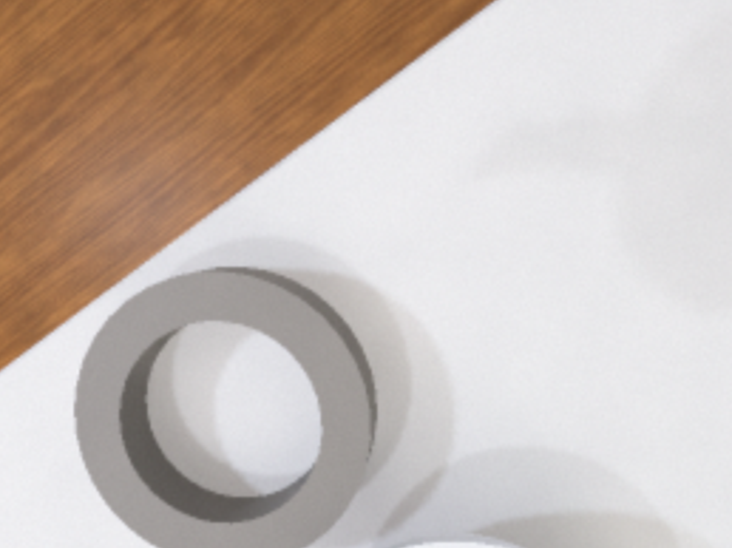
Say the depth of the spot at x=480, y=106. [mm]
251mm
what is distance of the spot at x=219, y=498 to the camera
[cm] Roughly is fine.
27cm
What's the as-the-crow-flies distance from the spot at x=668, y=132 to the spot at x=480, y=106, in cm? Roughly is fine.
7cm
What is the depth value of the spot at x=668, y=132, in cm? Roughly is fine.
24cm
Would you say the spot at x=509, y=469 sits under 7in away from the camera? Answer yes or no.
no
